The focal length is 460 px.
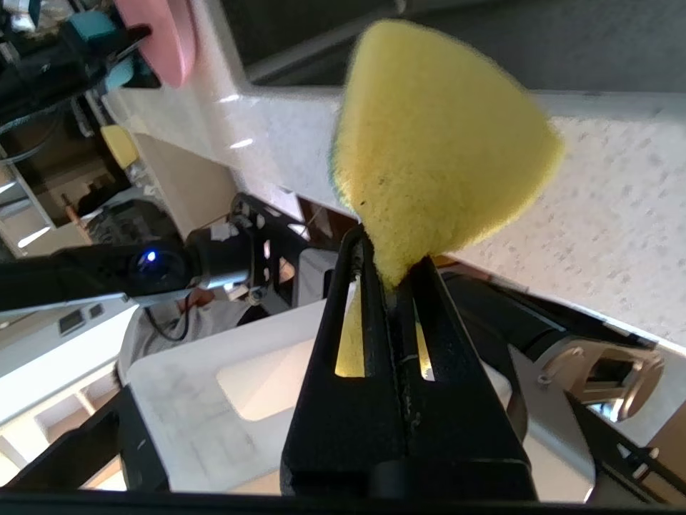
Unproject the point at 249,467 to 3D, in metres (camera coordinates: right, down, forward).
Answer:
(-0.055, 0.124, 0.271)

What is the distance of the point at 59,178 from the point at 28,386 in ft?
9.111

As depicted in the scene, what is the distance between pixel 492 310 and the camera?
19.76 inches

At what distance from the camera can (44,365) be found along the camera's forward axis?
11.206 ft

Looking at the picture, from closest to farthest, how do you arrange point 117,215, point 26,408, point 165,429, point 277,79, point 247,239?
point 165,429 < point 277,79 < point 247,239 < point 117,215 < point 26,408

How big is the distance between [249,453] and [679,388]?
1233 millimetres

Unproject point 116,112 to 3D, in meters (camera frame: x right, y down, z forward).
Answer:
(-0.607, -0.387, 1.226)

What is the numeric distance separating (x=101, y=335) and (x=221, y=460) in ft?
12.663

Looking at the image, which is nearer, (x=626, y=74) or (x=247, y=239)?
(x=626, y=74)

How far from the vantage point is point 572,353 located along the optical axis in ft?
1.490

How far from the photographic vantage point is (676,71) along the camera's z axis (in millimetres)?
190

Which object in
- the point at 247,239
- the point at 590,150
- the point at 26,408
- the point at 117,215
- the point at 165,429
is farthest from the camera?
the point at 26,408

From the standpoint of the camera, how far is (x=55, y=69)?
20.38 inches

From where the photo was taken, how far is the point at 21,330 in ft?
11.642

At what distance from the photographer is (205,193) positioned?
1.394 m

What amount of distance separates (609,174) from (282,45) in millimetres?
385

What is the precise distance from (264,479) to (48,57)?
0.516m

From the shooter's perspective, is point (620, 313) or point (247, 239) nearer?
point (620, 313)

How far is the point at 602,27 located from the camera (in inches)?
10.42

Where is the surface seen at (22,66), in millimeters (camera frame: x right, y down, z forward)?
(-355, -212, 504)

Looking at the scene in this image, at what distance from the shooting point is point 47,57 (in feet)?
1.679

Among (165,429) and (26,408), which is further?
(26,408)

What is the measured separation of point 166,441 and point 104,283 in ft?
1.105
